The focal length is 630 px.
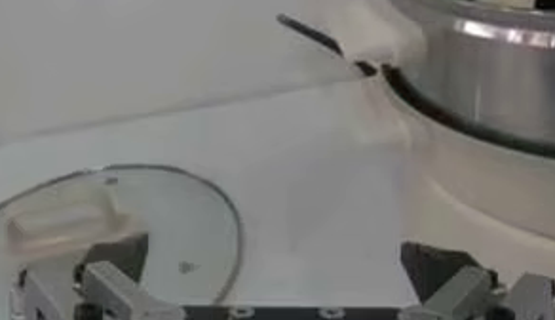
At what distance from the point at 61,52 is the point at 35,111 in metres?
0.082

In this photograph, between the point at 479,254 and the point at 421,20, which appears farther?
the point at 479,254

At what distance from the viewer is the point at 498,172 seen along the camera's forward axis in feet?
1.110

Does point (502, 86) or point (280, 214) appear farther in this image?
point (280, 214)

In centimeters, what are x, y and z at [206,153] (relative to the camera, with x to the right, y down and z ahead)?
(-7.3, -0.8, 63.5)

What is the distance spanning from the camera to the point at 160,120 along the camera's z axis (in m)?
0.708

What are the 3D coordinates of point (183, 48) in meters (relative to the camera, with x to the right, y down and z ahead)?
(-0.106, -0.124, 0.686)

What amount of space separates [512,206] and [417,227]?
9.3cm

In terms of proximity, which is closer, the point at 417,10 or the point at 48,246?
the point at 417,10

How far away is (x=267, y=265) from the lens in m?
0.489

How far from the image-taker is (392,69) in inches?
15.81

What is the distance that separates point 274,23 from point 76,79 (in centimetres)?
23.1

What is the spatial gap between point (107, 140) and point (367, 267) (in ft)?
1.139

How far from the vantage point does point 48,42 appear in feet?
2.184

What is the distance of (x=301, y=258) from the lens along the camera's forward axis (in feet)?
1.609

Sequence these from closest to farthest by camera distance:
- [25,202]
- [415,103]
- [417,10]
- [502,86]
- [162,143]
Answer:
[502,86] → [417,10] → [415,103] → [25,202] → [162,143]

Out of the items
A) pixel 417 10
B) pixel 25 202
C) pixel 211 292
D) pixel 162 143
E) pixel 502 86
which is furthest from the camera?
pixel 162 143

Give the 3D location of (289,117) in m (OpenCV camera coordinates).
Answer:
(0.012, -0.047, 0.674)

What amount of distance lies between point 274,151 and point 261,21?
15.5 cm

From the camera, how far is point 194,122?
0.692 metres

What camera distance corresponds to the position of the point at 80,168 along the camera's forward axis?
0.642 metres

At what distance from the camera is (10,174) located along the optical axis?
0.656 meters

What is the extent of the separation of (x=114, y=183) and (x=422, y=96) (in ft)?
1.119
